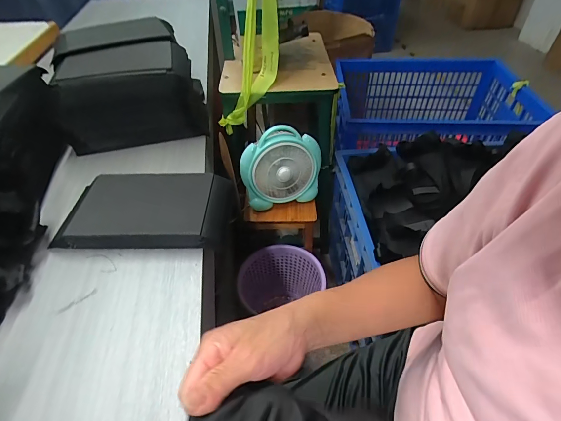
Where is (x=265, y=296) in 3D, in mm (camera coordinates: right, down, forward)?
(-55, 315, 1213)

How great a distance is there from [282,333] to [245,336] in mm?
33

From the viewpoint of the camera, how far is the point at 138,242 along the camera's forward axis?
0.535 meters

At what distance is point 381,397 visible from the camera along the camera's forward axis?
1.446 ft

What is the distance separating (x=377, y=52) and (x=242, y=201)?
212.1 cm

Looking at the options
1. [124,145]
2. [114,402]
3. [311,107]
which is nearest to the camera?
[114,402]

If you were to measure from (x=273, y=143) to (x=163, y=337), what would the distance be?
60.7 centimetres

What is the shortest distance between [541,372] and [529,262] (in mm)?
68

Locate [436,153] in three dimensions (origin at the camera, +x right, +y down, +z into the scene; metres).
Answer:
(0.485, -0.177, 1.023)

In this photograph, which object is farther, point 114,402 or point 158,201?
point 158,201

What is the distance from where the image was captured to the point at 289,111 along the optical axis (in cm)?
107.1

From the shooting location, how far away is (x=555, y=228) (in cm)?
20.4

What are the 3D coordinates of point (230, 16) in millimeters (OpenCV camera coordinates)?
(-146, -569, 969)

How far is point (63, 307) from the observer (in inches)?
18.53

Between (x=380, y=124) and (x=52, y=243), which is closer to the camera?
(x=52, y=243)

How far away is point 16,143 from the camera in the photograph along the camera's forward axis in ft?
1.928

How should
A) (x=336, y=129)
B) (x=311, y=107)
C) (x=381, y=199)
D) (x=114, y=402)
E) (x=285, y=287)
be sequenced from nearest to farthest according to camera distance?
(x=114, y=402), (x=381, y=199), (x=311, y=107), (x=285, y=287), (x=336, y=129)

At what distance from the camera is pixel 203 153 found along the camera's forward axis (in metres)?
0.765

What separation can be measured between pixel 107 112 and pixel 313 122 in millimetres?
672

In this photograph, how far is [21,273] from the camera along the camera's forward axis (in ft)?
1.596

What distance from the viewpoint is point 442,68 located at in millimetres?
1678

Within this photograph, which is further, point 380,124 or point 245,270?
point 380,124

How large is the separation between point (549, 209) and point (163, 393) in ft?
1.373
